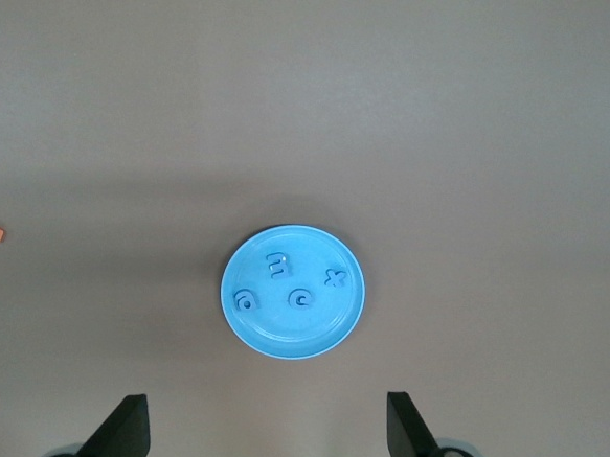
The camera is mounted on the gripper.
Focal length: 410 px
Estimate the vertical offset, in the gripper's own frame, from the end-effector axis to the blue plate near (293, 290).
4.1cm down.
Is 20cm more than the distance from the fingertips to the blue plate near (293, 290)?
Nope.
